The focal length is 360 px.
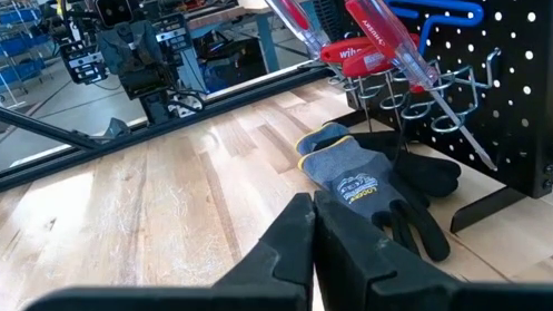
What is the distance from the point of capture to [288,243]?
0.238 ft

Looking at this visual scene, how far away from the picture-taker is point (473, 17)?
0.912 feet

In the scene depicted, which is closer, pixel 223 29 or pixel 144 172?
pixel 144 172

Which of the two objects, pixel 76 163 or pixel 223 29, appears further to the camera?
pixel 223 29

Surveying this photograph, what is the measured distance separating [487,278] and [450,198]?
8.9 cm

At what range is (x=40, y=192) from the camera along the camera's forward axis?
2.041 feet

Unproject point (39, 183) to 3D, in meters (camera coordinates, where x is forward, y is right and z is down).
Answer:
(0.662, -0.437, 0.051)

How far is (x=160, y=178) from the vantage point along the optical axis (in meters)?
0.55

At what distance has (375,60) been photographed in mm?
344

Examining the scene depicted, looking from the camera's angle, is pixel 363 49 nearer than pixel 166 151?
Yes

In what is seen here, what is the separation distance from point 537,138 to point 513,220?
0.07 metres

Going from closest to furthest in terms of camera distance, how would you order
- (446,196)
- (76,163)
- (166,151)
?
1. (446,196)
2. (166,151)
3. (76,163)

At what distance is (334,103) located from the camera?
637mm

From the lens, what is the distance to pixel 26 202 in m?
0.60

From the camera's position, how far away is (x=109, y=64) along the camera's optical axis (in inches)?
20.32

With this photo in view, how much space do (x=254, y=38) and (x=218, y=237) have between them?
273.9 centimetres

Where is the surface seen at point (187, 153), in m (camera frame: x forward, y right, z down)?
(0.608, -0.150, -0.004)

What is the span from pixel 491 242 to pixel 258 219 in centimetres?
21.8

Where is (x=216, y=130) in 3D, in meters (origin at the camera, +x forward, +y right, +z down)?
(0.663, -0.110, -0.045)

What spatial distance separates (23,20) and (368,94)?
15.645ft

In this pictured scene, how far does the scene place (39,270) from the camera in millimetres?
414

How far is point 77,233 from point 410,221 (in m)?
0.41

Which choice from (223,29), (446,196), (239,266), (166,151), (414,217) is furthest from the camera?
(223,29)
